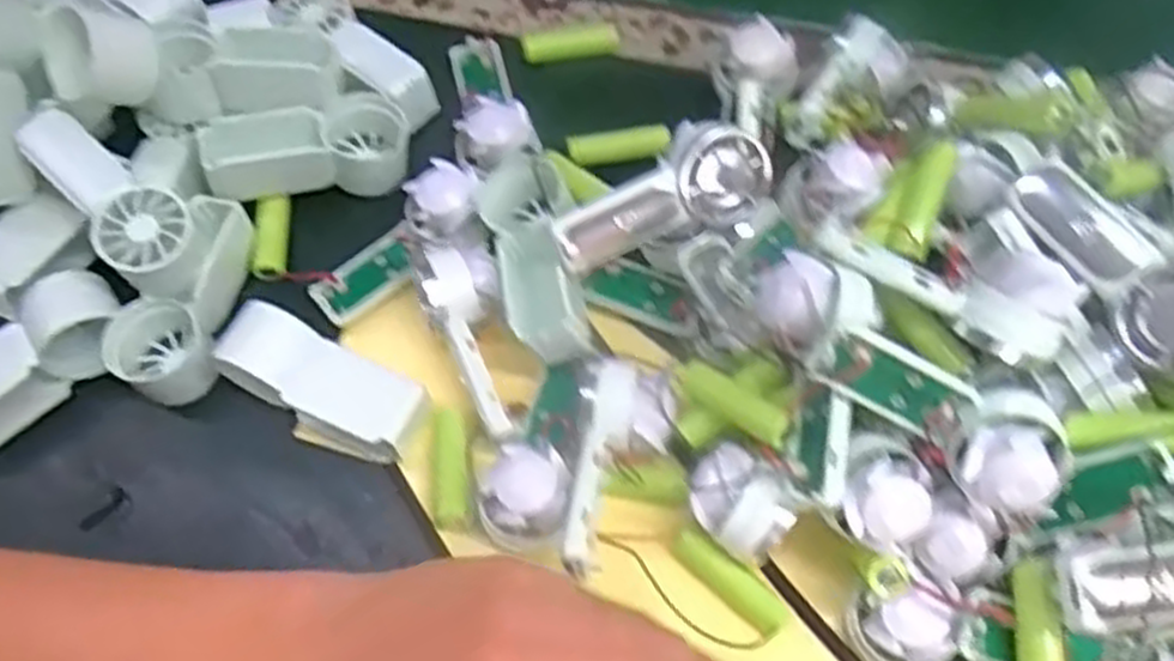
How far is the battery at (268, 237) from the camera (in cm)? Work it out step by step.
Edges: (274, 195), (268, 279)
Physical span ~ 4.0 cm
Apparent span = sqrt((274 - 268)**2 + (279 - 195)**2) = 84 px
Focal length ~ 910 px
Depth = focal length * physical span / apparent span = 910 * 4.0 / 84 = 43.3 cm
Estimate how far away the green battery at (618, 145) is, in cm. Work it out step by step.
Edges: (567, 153), (671, 138)
Physical span ~ 5.2 cm
Apparent span = sqrt((671 - 567)**2 + (153 - 138)**2) = 105 px
Depth = focal length * physical span / apparent span = 910 * 5.2 / 105 = 45.1 cm
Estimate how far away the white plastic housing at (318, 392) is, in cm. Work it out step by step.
Edges: (222, 335), (408, 438)
Physical span ~ 9.1 cm
Apparent span = sqrt((408 - 222)**2 + (438 - 335)**2) = 213 px
Depth = focal length * physical span / apparent span = 910 * 9.1 / 213 = 38.9 cm
